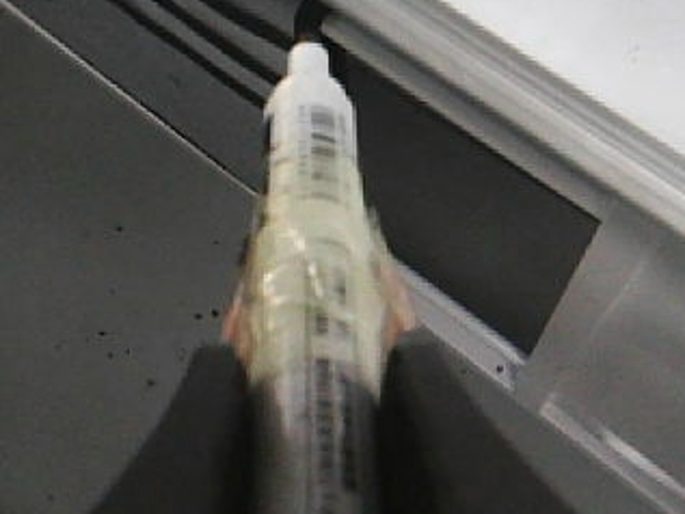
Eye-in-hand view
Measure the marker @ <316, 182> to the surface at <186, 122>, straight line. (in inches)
21.1 in.
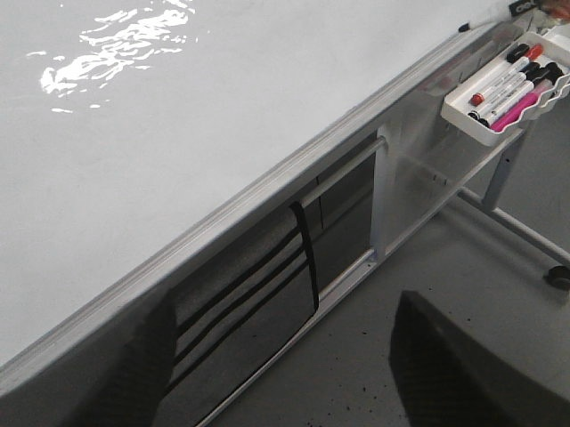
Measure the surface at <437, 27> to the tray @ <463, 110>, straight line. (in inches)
7.2 in.
